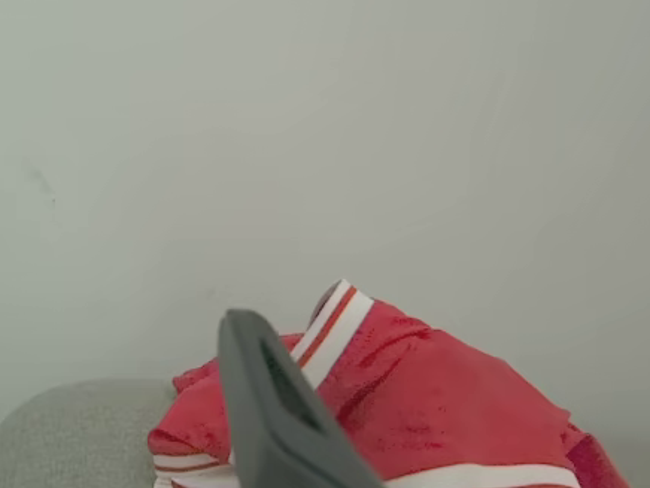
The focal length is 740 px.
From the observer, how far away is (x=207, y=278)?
24.42 inches

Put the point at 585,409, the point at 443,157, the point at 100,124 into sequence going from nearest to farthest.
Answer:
1. the point at 100,124
2. the point at 443,157
3. the point at 585,409

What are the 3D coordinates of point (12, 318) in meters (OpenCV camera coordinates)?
(-0.263, 0.062, 0.579)

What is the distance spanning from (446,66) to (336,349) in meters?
0.354

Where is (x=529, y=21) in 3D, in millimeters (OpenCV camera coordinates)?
(144, -166, 623)

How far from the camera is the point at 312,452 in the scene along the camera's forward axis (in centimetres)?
8.3

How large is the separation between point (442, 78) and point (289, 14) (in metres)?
0.131

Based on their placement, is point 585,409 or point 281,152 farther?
point 585,409

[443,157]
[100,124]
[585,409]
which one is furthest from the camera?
[585,409]

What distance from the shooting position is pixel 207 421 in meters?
0.359

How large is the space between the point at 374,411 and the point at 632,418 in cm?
55.4

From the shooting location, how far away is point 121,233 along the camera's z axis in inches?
22.97

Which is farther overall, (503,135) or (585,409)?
(585,409)

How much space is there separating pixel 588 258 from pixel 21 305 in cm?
48.7

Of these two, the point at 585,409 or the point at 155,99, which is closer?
the point at 155,99

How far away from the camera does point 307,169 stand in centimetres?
61.2

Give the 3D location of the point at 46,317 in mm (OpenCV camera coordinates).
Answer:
(-235, 61, 589)

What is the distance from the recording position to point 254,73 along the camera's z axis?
0.572 metres

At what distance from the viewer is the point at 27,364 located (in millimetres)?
598

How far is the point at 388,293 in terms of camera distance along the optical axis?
673 millimetres

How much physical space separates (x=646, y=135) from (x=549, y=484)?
420 millimetres

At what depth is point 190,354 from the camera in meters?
0.640

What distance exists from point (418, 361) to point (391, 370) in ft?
0.037
